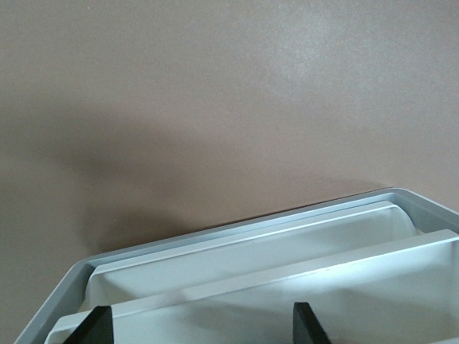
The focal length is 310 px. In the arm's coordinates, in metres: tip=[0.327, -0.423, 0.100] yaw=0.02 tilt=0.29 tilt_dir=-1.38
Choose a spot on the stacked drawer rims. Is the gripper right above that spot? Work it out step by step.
Stacked drawer rims: at (286, 267)
Where the gripper would land: (205, 291)
Error right in the picture ≈ 0.048 m
Error up in the picture ≈ 0.010 m
Picture right, in the arm's axes = (cos(yaw), sin(yaw)) = (cos(0.02), sin(0.02)) = (1.000, 0.020)
Picture up, in the arm's axes = (-sin(yaw), cos(yaw)) = (-0.020, 1.000)
Move = error right × picture right + error up × picture up = 0.048 × (1.000, 0.020) + 0.010 × (-0.020, 1.000) = (0.048, 0.011) m
Goal = tip + move = (0.327, -0.423) + (0.048, 0.011) = (0.375, -0.412) m
Distance to move = √(0.048² + 0.011²) = 0.049 m
Lined up (within 0.02 m)? 0.049 ≥ 0.02, so no
